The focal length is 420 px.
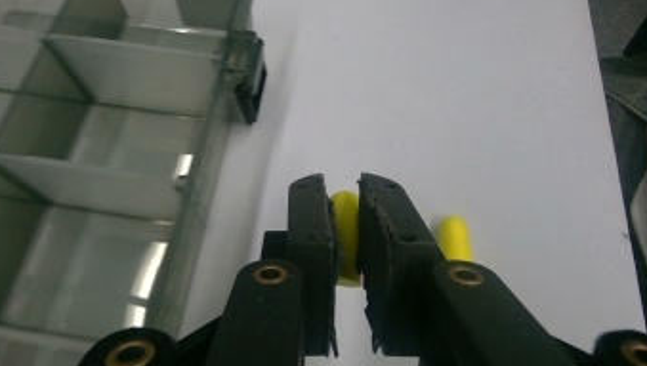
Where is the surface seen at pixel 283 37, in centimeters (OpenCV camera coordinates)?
(-2.0, -7.3, 20.6)

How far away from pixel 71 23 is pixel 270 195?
0.102m

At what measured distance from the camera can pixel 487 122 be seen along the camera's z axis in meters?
0.193

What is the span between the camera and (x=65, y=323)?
0.469 feet

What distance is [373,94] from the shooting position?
19.5 centimetres

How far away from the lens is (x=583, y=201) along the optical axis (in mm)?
181

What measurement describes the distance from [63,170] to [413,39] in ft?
0.548

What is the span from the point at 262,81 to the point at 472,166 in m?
0.099

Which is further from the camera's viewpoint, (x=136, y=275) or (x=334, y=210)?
(x=136, y=275)

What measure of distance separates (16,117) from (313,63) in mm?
124

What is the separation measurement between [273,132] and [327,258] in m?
0.114

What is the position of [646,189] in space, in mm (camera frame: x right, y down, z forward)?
(222, 5, 293)

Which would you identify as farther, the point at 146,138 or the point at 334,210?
the point at 146,138

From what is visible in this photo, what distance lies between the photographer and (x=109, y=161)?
0.169m

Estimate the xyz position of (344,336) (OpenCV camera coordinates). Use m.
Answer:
(0.007, 0.056, 0.151)

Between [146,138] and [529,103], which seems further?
[529,103]

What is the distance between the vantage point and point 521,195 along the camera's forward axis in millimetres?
180

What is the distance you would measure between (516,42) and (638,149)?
171mm

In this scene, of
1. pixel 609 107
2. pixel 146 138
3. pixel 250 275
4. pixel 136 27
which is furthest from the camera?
pixel 609 107

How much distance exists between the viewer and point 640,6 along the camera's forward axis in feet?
4.195

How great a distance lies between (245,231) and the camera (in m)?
0.164

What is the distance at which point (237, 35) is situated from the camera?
15.5cm

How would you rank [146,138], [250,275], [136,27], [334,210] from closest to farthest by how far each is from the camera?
[250,275], [334,210], [146,138], [136,27]
